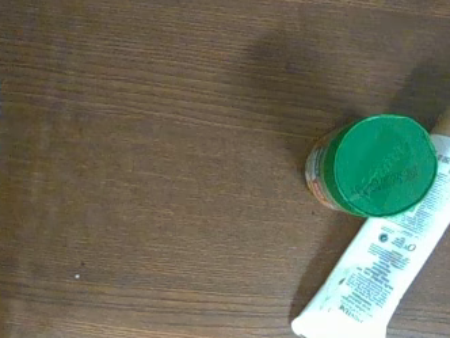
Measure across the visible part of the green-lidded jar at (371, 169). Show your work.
Actual size ~ 6.2 cm
Opposite edges: (355, 124), (389, 215)
Size in the image = sqrt((389 - 355)**2 + (215 - 124)**2) = 97 px
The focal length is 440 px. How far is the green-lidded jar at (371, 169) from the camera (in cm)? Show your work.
Distance = focal length * actual size / size in the image = 440 * 6.2 / 97 = 28.1 cm
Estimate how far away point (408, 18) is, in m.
0.35
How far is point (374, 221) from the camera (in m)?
0.34
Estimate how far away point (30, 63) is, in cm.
35.5
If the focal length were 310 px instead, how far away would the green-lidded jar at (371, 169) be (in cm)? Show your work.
Distance = focal length * actual size / size in the image = 310 * 6.2 / 97 = 19.8 cm
